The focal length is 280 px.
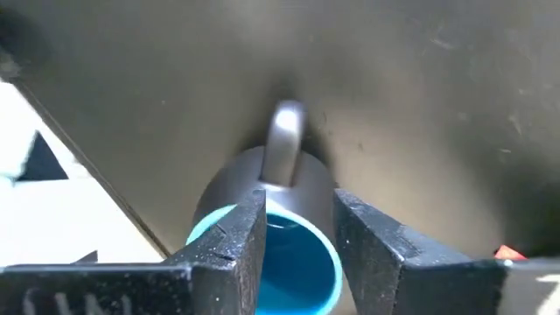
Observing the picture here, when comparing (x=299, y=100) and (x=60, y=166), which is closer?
(x=299, y=100)

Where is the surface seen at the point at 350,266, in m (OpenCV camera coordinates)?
(0.023, 0.034, 0.089)

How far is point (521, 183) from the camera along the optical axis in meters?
0.234

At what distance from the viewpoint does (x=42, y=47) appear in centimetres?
23.8

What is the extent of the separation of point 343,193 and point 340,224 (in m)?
0.012

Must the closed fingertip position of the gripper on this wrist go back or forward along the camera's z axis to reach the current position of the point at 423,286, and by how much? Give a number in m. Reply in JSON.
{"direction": "back", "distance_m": 0.056}

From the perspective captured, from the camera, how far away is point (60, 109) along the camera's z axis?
0.254 meters

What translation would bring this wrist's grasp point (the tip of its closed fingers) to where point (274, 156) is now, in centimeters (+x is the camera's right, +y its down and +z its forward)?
(-1.2, -1.9, 5.5)

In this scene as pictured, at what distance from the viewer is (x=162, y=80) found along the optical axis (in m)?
0.235

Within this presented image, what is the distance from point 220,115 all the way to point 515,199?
0.855ft

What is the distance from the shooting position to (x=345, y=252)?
9.4cm

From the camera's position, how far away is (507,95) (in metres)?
0.214

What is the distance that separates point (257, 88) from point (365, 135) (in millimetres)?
95

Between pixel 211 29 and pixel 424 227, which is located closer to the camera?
pixel 211 29

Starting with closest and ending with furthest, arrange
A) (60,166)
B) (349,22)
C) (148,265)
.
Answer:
1. (148,265)
2. (349,22)
3. (60,166)

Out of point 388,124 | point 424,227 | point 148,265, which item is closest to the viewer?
point 148,265

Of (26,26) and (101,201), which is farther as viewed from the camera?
(101,201)

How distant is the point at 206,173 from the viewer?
0.260 m

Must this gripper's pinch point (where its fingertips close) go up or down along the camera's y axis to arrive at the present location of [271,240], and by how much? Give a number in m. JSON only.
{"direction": "down", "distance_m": 0.055}

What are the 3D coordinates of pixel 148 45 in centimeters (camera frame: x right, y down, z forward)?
(-10.3, -9.0, 22.7)

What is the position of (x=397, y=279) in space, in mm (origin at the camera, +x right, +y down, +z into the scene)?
(27, 27, 62)

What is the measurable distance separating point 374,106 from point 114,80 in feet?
0.711

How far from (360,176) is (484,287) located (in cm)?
21.3

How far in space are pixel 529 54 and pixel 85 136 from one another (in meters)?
0.368

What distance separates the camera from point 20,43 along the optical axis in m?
0.239

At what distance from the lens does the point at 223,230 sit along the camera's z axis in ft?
0.239

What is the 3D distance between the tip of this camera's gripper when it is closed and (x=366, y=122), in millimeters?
142
